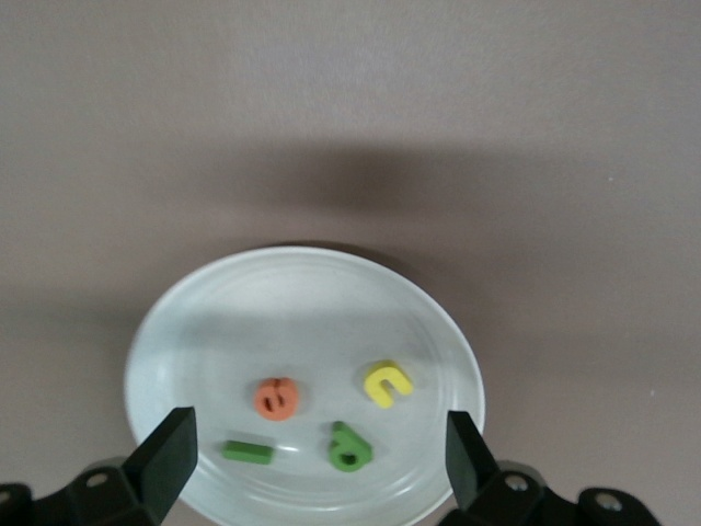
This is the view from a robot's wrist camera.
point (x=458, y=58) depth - 19.7 cm
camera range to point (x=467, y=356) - 21.9 cm
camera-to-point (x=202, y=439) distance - 26.7 cm
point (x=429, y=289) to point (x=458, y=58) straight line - 11.6 cm
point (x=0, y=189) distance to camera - 22.8 cm
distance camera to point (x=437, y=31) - 19.4 cm
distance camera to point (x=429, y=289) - 23.4 cm
